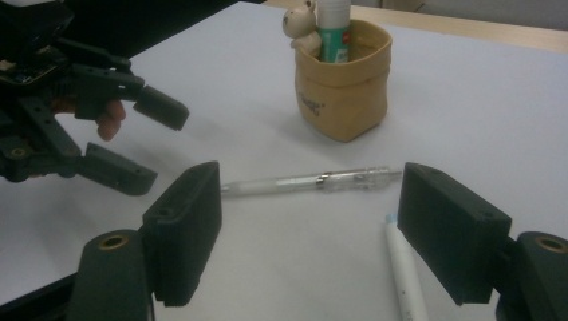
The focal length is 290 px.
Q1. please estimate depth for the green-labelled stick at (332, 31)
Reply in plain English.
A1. Around 23.0 centimeters.

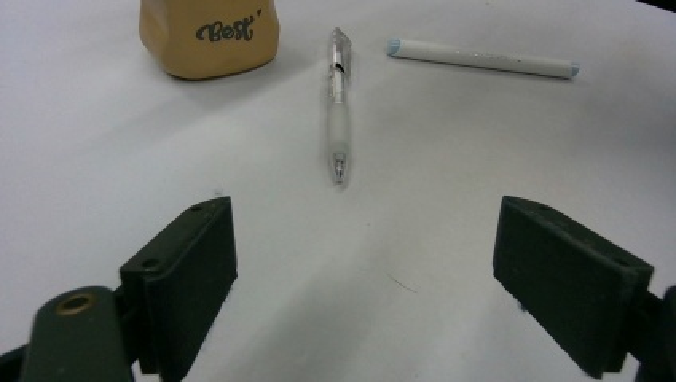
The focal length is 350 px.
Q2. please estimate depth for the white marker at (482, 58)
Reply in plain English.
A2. Around 25.8 centimeters.

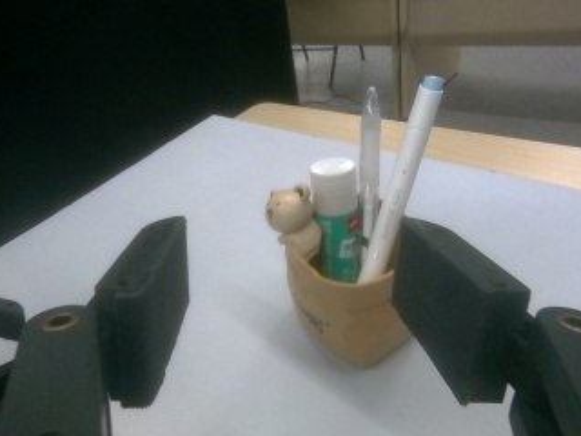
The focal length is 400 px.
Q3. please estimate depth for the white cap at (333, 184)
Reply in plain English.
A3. Around 21.7 centimeters.

